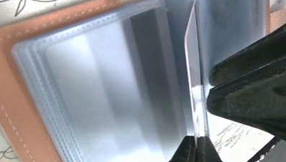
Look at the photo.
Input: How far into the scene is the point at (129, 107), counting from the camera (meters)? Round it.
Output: 0.15 m from the camera.
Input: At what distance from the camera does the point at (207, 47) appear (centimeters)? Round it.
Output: Roughly 16 cm.
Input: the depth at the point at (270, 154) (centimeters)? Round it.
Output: 26 cm.
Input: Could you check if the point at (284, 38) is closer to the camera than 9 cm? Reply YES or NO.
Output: NO
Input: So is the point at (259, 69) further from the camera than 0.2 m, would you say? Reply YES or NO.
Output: NO
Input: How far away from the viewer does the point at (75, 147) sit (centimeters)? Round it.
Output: It's about 14 cm away.
